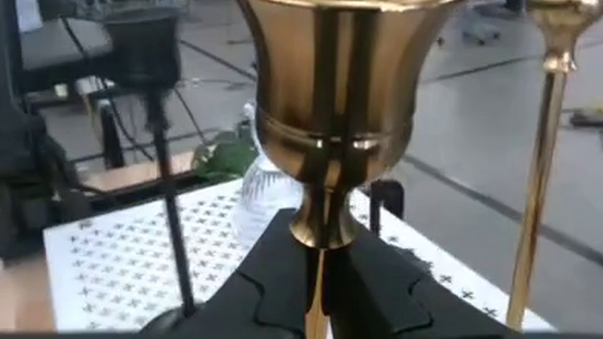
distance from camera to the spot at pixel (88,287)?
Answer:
300 millimeters
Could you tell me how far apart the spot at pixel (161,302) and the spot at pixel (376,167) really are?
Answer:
240 millimeters
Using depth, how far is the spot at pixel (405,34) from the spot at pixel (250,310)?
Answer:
43 millimeters
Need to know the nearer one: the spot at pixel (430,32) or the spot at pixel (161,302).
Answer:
the spot at pixel (430,32)
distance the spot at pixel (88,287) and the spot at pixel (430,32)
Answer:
288 millimeters
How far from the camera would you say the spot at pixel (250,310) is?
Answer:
63 millimeters
